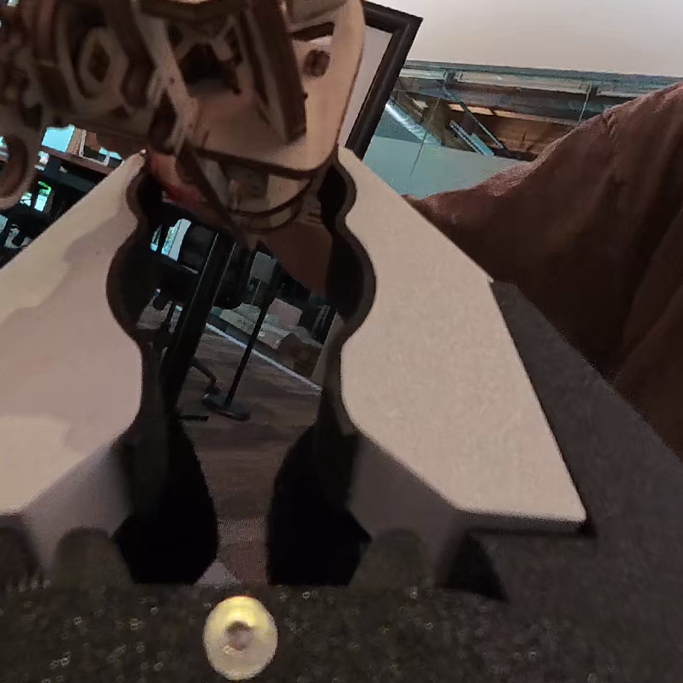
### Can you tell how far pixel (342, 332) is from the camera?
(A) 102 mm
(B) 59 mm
A

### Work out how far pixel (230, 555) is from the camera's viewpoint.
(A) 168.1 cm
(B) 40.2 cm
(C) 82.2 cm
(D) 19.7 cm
A

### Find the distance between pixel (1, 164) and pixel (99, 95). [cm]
2.0 cm

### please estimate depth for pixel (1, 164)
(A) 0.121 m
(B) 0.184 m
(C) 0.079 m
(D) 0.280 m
C

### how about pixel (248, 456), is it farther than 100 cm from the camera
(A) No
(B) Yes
B

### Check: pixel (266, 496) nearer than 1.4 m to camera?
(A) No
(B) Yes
A

